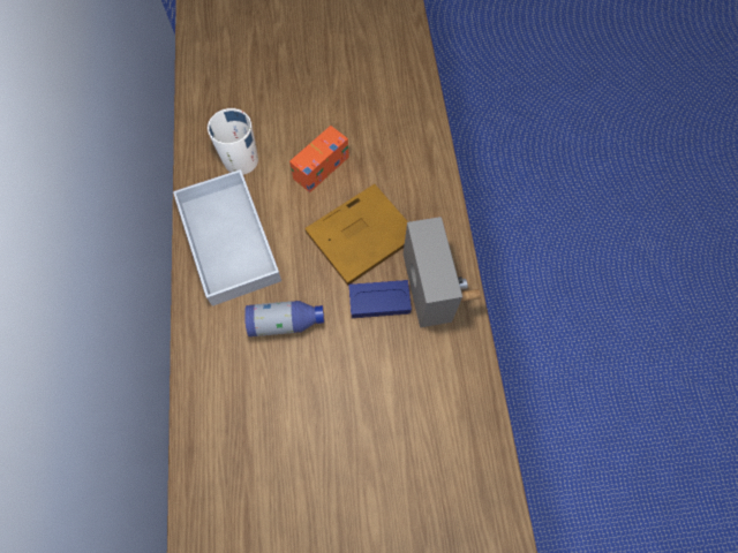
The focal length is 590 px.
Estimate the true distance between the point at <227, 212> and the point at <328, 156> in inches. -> approx. 8.4 in
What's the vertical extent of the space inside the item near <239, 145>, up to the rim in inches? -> approx. 4.1 in
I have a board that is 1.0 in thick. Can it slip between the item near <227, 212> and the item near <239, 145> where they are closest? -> no
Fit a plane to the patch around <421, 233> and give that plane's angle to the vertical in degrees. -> approx. 90 degrees
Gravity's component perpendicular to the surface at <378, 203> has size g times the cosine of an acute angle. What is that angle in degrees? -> approx. 0 degrees
